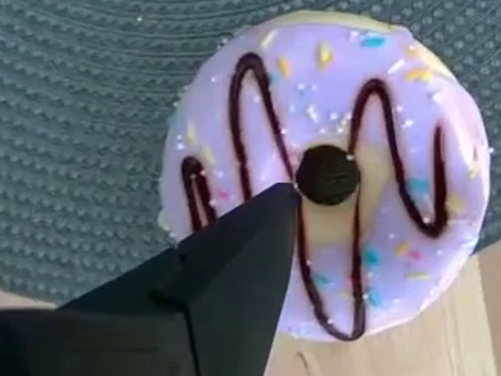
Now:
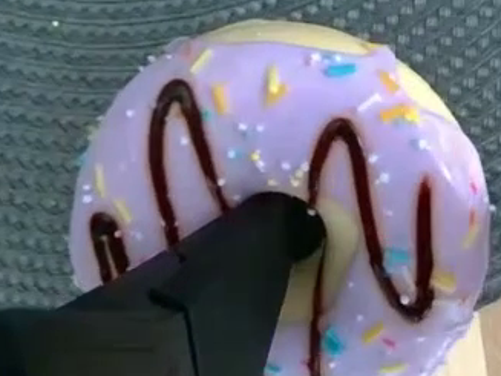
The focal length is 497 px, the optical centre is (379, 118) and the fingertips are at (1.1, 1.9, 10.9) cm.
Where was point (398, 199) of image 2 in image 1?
[419, 139]
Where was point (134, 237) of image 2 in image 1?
[215, 175]
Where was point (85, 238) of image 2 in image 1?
[176, 177]
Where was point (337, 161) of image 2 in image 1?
[373, 112]
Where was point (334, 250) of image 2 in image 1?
[369, 184]
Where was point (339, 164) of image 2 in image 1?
[374, 115]
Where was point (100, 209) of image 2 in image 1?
[189, 154]
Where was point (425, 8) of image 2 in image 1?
[432, 2]
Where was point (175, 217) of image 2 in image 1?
[247, 158]
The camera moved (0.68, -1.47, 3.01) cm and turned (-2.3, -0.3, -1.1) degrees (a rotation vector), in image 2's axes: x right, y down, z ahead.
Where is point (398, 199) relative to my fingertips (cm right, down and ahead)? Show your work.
In image 1: (419, 139)
Lens distortion: small
With the camera's turn undone = (419, 139) rotated by (2.3, 0.3, 1.1) degrees = (421, 120)
Parallax in y = 120 - 199 = -79 px
Pixels from centre = 120 - 118 = 2 px
Depth = (focal length · move down - pixels from centre · move ahead) / parallax = (497 · (-1.47) - 2 · 3.01) / (-79) = (-730.59 - 6.02) / (-79) = -736.61 / (-79) = 9.3 cm
Right of the camera = (x - centre x) · depth / focal length = (398 - 379) · 9.3 / 497 = 0.4 cm
Down from the camera = (y - centre y) · depth / focal length = (199 - 118) · 9.3 / 497 = 1.5 cm
From the fingertips = (right, down, depth) - fingertips = (0.4, 1.5, 9.3) - (1.1, 1.9, 10.9) = (-0.7, -0.4, -1.6) cm
Between the fingers? yes
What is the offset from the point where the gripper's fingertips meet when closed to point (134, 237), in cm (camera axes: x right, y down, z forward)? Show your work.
In image 1: (215, 175)
Lens distortion: small
With the camera's turn undone = (215, 175) rotated by (2.3, 0.3, 1.1) degrees = (218, 152)
Parallax in y = 152 - 237 = -85 px
Pixels from centre = 152 - 118 = 34 px
Depth = (focal length · move down - pixels from centre · move ahead) / parallax = (497 · (-1.47) - 34 · 3.01) / (-85) = (-730.59 - 102.34) / (-85) = -832.93 / (-85) = 9.8 cm
Right of the camera = (x - centre x) · depth / focal length = (134 - 379) · 9.8 / 497 = -4.8 cm
Down from the camera = (y - centre y) · depth / focal length = (237 - 118) · 9.8 / 497 = 2.3 cm
From the fingertips = (right, down, depth) - fingertips = (-4.8, 2.3, 9.8) - (1.1, 1.9, 10.9) = (-5.9, 0.4, -1.1) cm
Between the fingers? no
